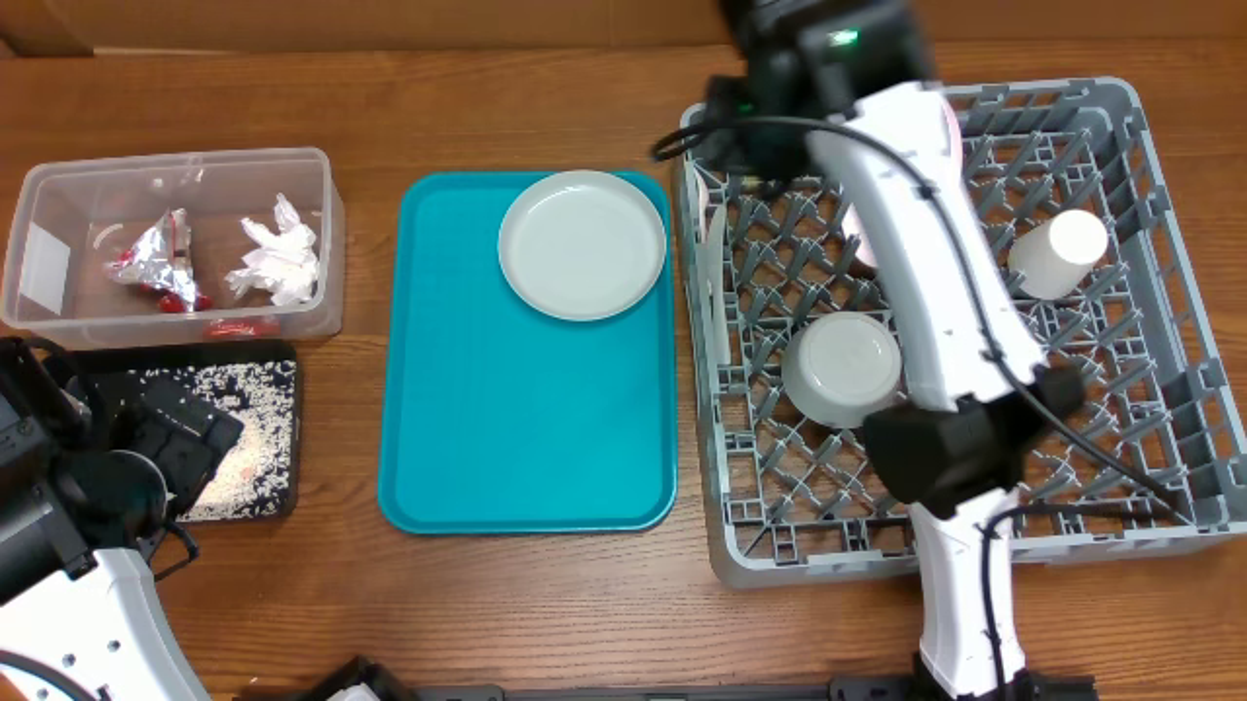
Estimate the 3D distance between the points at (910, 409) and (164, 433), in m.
0.480
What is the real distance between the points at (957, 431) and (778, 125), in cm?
23.0
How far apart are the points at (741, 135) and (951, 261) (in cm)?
21.8
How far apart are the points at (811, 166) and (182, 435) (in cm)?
47.9
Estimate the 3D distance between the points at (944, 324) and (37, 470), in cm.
45.7
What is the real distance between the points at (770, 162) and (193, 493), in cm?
46.2
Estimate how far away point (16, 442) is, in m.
0.450
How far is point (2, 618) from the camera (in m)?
0.386
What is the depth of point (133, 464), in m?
0.530
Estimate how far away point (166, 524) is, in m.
0.574
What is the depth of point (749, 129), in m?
0.632
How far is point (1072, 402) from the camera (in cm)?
49.8
